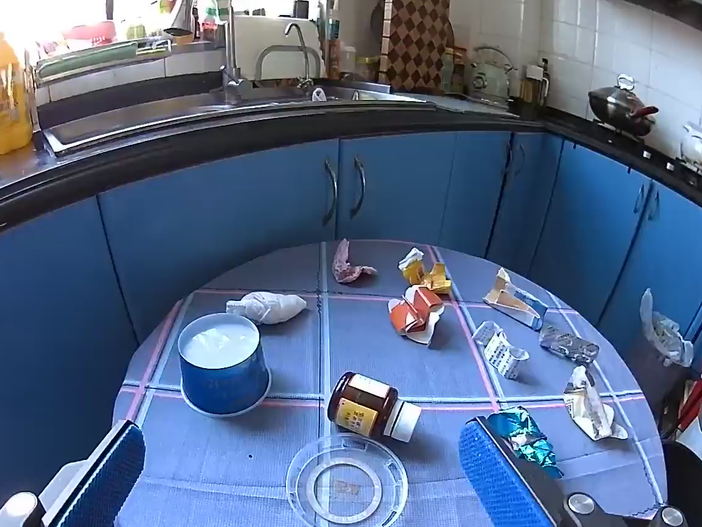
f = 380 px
Imagine arms parked at each side of the frame. Which arm, right or left, would need to stretch less to reach the blue paper cup?
1: left
2: right

1

Is the pixel column number of the blue paper cup higher than that of the image's centre column?
1: no
2: yes

1

